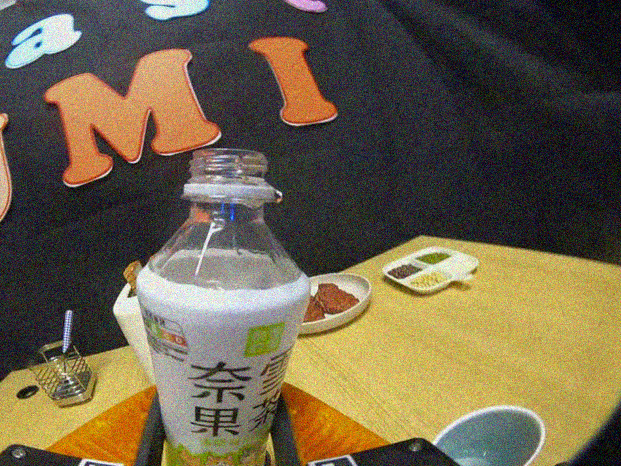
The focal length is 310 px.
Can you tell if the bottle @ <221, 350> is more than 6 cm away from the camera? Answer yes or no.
yes
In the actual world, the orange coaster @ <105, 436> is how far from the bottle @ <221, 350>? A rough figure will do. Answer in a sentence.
Between the orange coaster @ <105, 436> and the bottle @ <221, 350>, the distance is 6 cm.
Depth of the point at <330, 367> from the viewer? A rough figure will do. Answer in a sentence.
The camera sees the point at <330, 367> at a depth of 35 cm.
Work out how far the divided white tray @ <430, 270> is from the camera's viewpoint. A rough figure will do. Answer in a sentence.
In this image, the depth of the divided white tray @ <430, 270> is roughly 55 cm.
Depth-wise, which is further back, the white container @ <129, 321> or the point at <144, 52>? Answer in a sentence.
From the camera's viewpoint, the farther of the white container @ <129, 321> and the point at <144, 52> is the point at <144, 52>.
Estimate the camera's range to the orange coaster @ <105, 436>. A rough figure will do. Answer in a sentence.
From the lens, the orange coaster @ <105, 436> is about 7 cm away.
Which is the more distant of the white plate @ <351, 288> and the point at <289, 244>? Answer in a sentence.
For the white plate @ <351, 288> versus the point at <289, 244>, the deeper object is the point at <289, 244>.
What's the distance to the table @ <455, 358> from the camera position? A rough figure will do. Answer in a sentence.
The table @ <455, 358> has a depth from the camera of 33 cm.
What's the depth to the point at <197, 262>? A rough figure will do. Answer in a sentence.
The range from the camera to the point at <197, 262> is 8 cm.
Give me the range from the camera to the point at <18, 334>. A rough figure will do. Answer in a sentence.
From the viewpoint of this photo, the point at <18, 334> is 43 cm away.
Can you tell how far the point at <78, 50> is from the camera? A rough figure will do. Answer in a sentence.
Relative to the camera, the point at <78, 50> sits at a depth of 48 cm.
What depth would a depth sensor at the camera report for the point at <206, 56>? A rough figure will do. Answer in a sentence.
The point at <206, 56> lies at roughly 60 cm from the camera.
